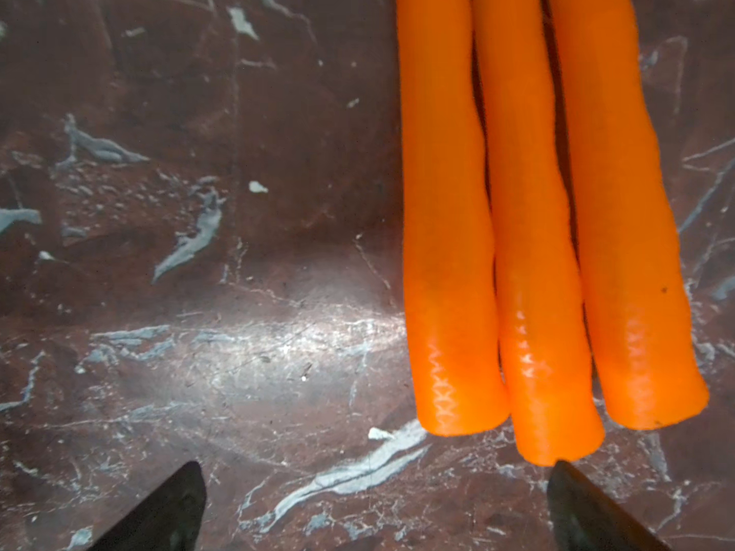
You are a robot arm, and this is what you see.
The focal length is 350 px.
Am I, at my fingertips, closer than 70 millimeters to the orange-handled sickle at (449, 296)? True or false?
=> True
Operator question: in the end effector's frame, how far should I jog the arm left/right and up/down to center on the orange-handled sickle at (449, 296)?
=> Right by 21 millimeters; up by 39 millimeters
